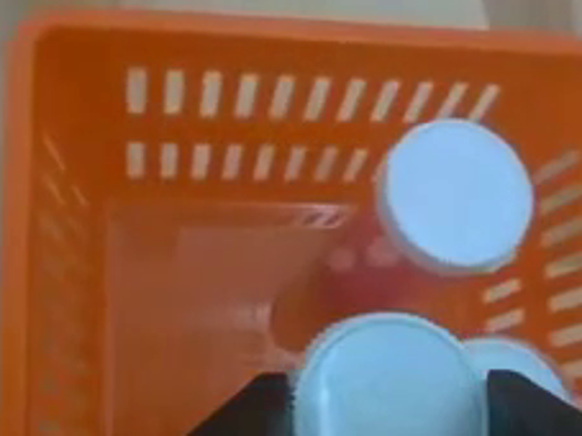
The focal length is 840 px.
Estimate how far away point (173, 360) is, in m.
0.186
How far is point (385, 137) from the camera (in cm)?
17.9
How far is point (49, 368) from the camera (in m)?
0.142
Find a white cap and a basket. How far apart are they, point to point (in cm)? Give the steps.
White cap: pixel (455, 188), depth ≈ 14.0 cm
Basket: pixel (206, 126), depth ≈ 17.1 cm
Gap across the image ≈ 4.8 cm
Depth gap = 17.1 - 14.0 = 3.1 cm
Total distance = √(gap across the image² + depth gap²) = √(4.8² + 3.1²) = 5.7 cm
